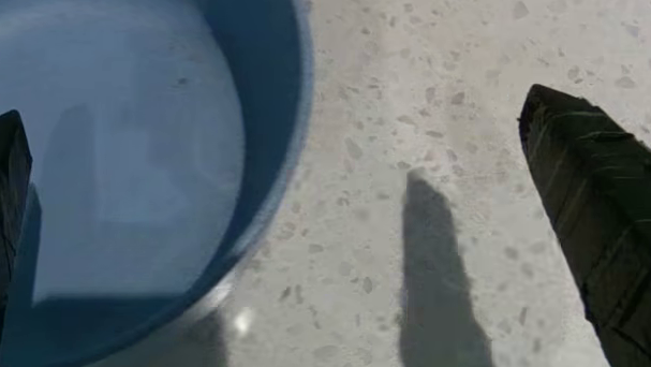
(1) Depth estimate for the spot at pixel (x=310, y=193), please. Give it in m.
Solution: About 0.191 m
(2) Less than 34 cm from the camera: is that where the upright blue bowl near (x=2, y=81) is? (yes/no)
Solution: Yes
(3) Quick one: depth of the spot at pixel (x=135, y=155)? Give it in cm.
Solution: About 17.5 cm
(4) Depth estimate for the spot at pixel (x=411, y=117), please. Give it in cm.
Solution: About 20.3 cm
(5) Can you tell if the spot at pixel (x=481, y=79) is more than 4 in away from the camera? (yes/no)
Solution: Yes
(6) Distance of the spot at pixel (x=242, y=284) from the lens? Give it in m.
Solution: About 0.179 m
